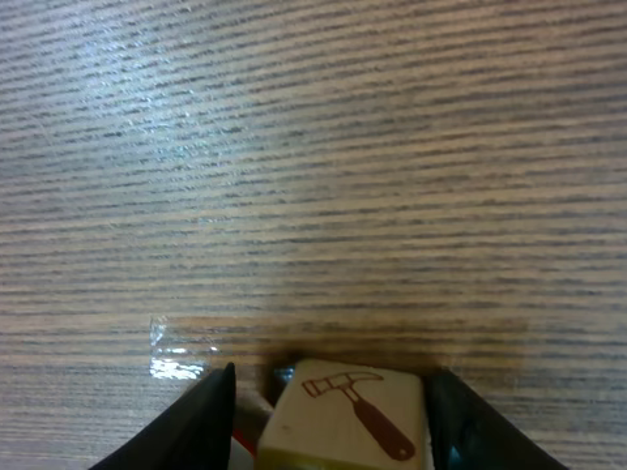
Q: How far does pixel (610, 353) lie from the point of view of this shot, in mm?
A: Looks like 85 millimeters.
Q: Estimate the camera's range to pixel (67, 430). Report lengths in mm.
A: The camera is 128 millimeters from pixel (67, 430).
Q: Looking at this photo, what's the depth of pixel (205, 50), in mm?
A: Its depth is about 91 millimeters.
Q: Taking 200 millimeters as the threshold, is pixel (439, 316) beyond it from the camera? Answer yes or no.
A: No.
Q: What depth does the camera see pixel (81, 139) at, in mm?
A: 103 millimeters from the camera.
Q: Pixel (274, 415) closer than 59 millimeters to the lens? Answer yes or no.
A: No.
